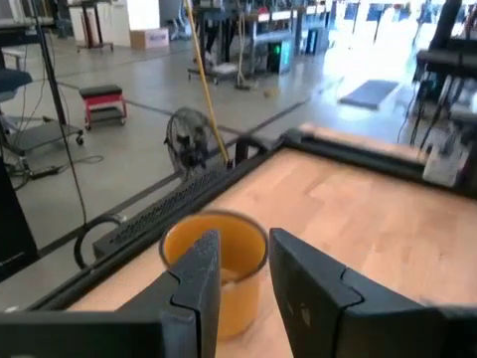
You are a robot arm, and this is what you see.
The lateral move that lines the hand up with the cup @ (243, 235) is 2.5 cm right.
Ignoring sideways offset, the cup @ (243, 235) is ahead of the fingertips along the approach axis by 22.9 cm.
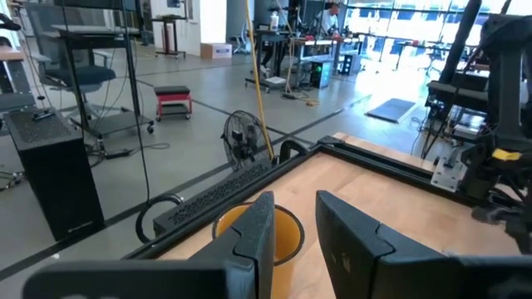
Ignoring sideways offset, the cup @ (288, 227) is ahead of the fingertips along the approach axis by 21.0 cm.
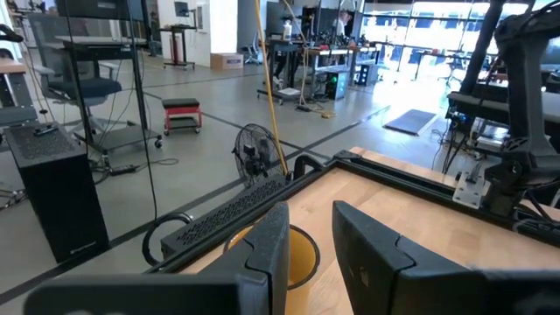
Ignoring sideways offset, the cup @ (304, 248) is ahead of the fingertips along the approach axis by 20.5 cm.
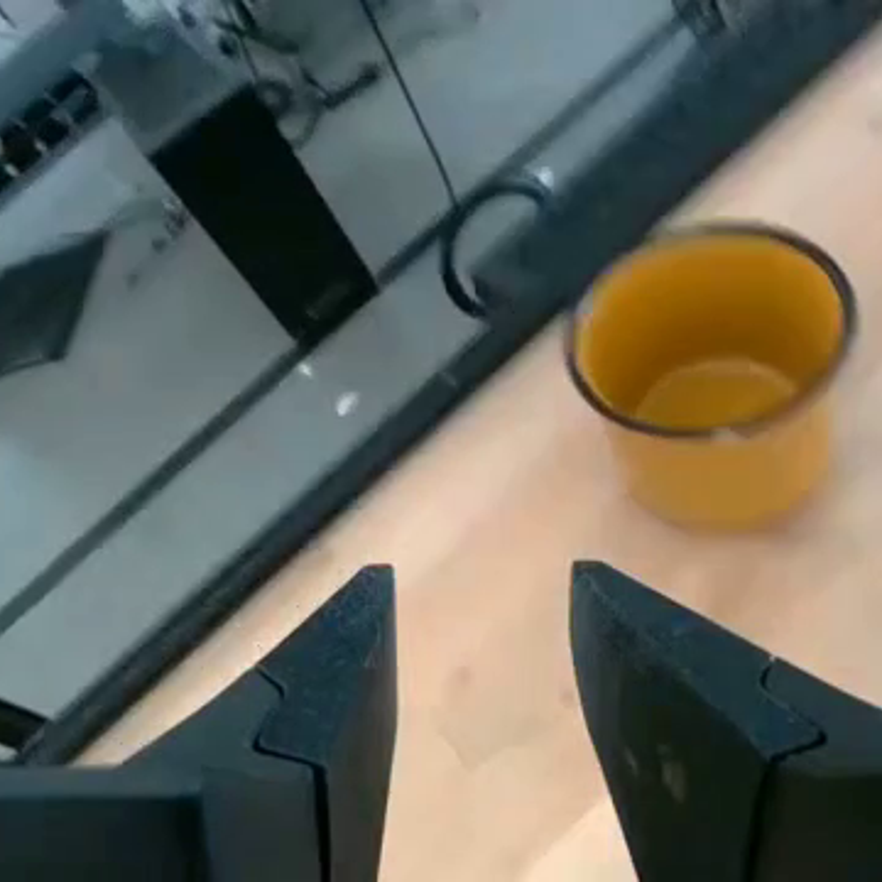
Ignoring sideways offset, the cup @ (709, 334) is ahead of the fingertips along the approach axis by 28.8 cm.
